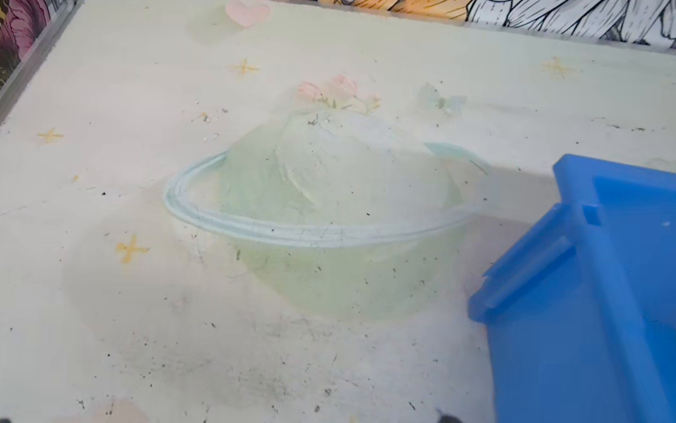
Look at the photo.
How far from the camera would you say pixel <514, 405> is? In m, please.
Its depth is about 0.270 metres.
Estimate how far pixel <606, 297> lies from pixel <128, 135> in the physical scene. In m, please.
roughly 0.327 metres
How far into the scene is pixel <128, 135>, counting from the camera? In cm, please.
I'd say 33.3 centimetres.
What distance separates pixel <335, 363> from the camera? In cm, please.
Close to 27.4 centimetres.
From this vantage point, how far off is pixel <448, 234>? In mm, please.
I'd say 354 millimetres.
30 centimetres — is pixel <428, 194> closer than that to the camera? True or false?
False
